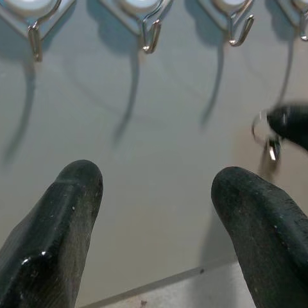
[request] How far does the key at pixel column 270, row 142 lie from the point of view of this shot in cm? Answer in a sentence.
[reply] The camera sees the key at pixel column 270, row 142 at a depth of 21.1 centimeters.
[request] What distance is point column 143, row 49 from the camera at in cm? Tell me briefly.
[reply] The camera depth at point column 143, row 49 is 16.0 centimeters.
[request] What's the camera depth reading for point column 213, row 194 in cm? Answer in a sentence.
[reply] The image puts point column 213, row 194 at a depth of 10.4 centimeters.
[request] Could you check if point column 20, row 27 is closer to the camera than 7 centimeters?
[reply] No
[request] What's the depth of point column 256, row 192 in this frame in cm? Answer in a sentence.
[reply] The image puts point column 256, row 192 at a depth of 7.7 centimeters.
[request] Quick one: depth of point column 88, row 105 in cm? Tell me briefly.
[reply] Point column 88, row 105 is at a depth of 15.4 centimeters.
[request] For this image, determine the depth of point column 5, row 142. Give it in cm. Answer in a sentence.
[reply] The range from the camera to point column 5, row 142 is 14.1 centimeters.
